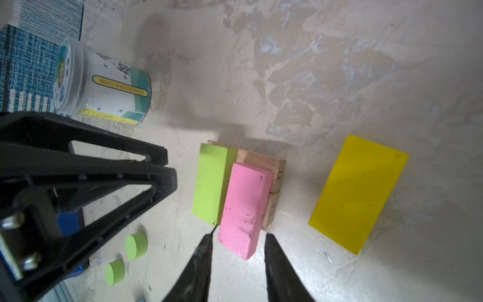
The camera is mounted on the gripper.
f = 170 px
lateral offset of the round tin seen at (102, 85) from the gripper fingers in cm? Left: 15.9 cm.
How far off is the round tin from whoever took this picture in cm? ~20.2 cm.
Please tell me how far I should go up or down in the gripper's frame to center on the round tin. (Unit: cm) Up: 5.9 cm.
